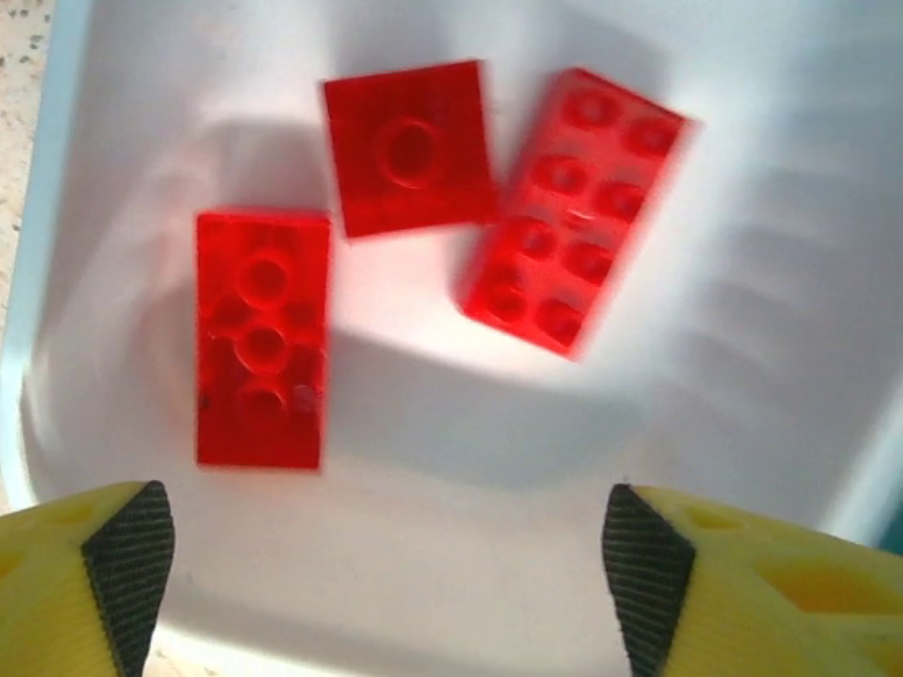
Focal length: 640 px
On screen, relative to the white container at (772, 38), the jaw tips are lower.
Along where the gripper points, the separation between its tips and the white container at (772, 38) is 0.10 m.
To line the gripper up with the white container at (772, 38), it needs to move 0.10 m to the right.
